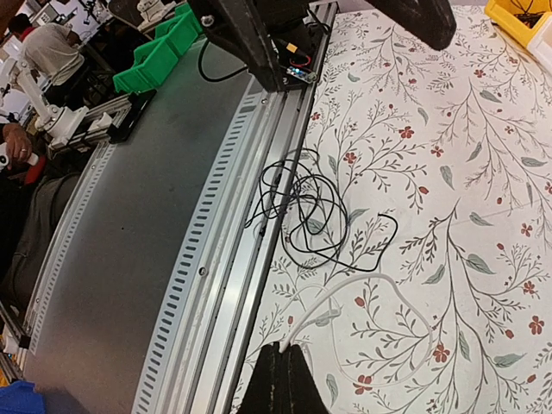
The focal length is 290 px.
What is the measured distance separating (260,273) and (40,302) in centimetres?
53.2

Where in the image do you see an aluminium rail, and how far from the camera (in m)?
(234,251), 0.344 m

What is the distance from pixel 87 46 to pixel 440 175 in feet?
11.267

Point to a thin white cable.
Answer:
[363,274]

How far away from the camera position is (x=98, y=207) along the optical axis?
51.2 cm

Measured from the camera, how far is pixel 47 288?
18.80 inches

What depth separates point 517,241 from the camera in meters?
0.216

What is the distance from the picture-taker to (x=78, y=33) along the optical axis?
8.997ft

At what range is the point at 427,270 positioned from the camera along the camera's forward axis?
0.801 ft

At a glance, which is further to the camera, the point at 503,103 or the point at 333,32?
the point at 333,32

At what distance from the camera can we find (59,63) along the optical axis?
178.5cm

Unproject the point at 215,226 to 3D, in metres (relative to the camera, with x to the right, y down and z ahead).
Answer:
(-0.078, 0.027, 0.366)

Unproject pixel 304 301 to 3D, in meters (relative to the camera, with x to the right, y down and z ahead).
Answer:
(0.027, 0.095, 0.278)

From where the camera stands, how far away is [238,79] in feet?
1.690

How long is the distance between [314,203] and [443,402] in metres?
0.244

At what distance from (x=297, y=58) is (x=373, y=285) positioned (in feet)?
1.197

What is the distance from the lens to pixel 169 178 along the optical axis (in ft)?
1.490

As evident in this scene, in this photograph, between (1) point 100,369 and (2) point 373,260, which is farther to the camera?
(1) point 100,369

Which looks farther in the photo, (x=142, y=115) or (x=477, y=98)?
(x=142, y=115)
